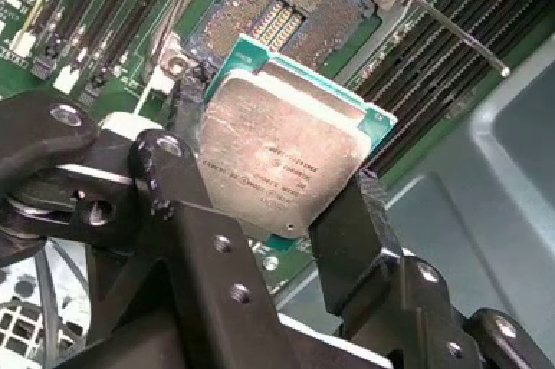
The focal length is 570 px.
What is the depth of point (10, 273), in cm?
31.5
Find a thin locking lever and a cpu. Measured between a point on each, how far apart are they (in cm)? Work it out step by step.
Thin locking lever: pixel (468, 38), depth ≈ 22.5 cm
Cpu: pixel (282, 152), depth ≈ 14.1 cm
Gap across the image ≈ 9.6 cm
Depth gap = 22.5 − 14.1 = 8.4 cm
Total distance = √(gap across the image² + depth gap²) = √(9.6² + 8.4²) = 12.8 cm
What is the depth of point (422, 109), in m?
0.24
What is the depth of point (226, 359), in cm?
6.9
